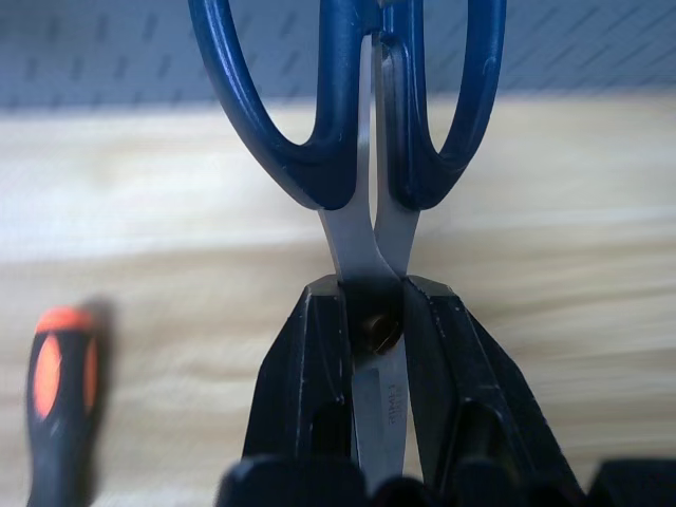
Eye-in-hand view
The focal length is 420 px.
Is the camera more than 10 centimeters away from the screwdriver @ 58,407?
Yes.

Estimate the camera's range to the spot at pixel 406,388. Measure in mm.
107 millimeters from the camera.

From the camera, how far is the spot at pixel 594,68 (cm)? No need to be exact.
Its depth is about 26 centimeters.

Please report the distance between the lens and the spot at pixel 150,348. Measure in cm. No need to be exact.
Its depth is about 20 centimeters.

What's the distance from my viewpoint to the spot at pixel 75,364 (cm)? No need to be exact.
Its depth is about 18 centimeters.

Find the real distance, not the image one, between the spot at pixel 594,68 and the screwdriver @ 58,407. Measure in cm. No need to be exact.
Estimated: 35 centimeters.

